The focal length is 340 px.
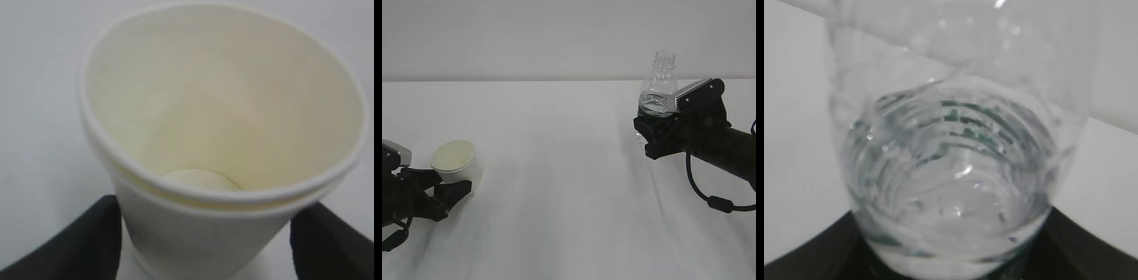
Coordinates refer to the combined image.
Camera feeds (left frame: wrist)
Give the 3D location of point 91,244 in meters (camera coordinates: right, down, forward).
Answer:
(-0.025, 0.028, 0.094)

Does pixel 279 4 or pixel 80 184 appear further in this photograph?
pixel 279 4

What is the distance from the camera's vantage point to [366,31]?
0.901ft

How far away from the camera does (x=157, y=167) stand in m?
0.153

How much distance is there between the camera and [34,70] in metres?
0.211

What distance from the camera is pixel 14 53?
0.724ft

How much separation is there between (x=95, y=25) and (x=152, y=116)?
0.493 feet

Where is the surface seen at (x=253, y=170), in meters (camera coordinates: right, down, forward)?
(0.029, 0.013, 0.145)

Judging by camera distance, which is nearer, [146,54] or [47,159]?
[146,54]

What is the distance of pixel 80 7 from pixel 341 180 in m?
0.220

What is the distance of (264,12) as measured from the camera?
283mm

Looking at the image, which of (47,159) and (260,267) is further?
(47,159)

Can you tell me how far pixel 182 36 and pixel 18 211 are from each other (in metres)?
0.103

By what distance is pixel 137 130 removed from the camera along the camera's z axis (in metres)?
0.127

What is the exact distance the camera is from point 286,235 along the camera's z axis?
0.505ft

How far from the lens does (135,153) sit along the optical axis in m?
0.135

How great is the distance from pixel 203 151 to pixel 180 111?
2.7cm
